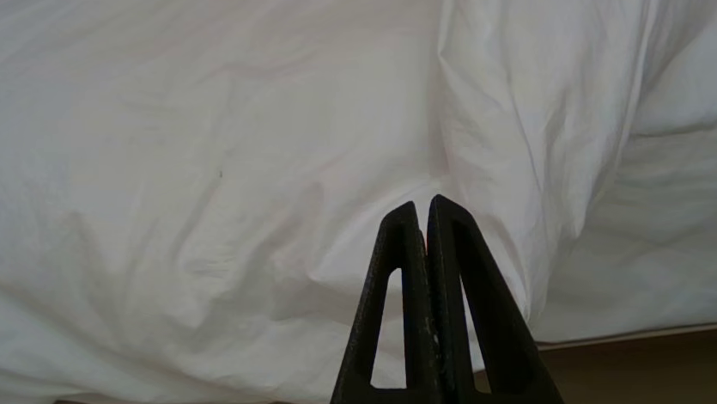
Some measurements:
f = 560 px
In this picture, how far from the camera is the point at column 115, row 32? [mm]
About 556 mm.
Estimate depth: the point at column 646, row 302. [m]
About 0.516 m.
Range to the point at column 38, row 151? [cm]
About 44.8 cm.
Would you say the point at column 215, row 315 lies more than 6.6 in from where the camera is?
Yes.
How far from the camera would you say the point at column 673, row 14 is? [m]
About 0.407 m.
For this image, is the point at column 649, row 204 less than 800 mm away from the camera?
Yes.
